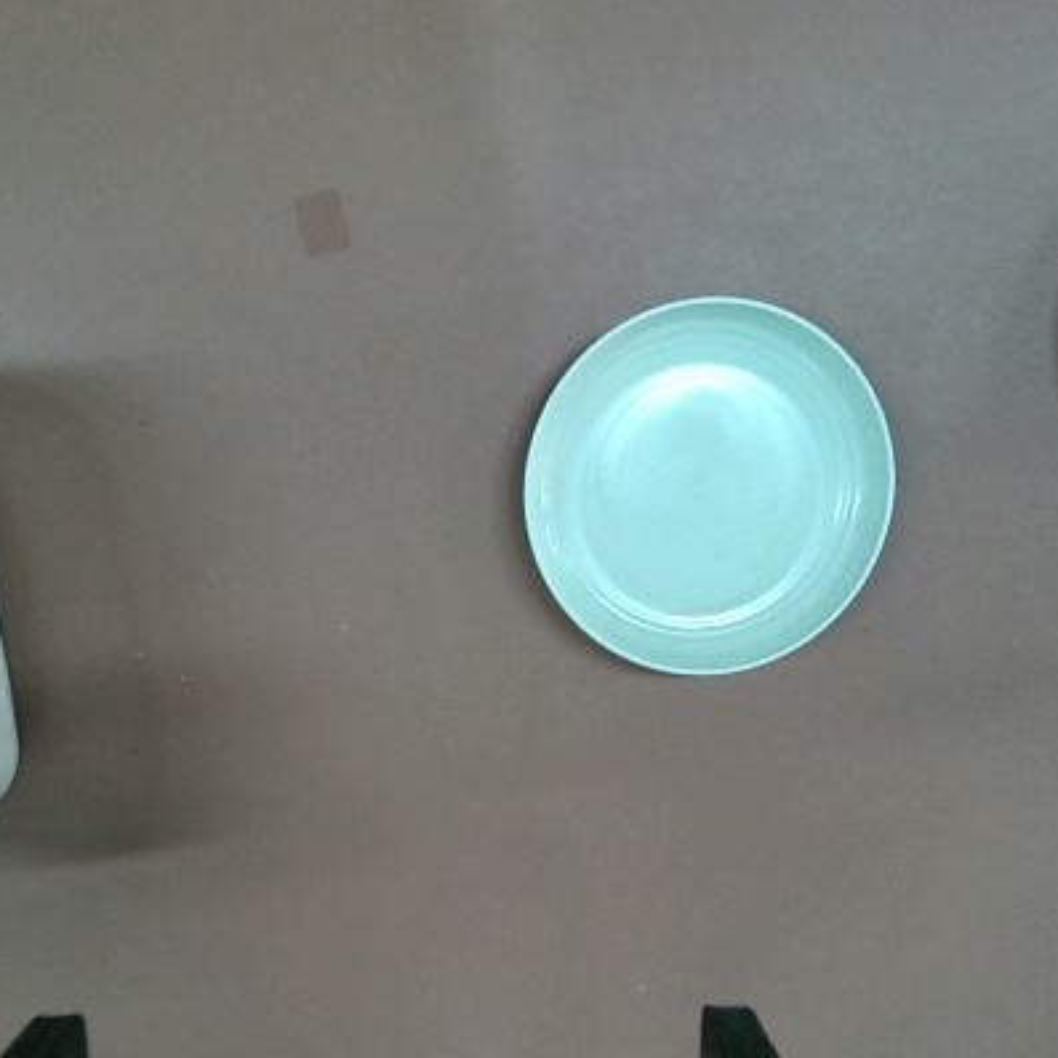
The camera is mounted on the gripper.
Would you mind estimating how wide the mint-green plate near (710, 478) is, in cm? roughly 19.8 cm
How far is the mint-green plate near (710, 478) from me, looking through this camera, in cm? roughly 56.5 cm
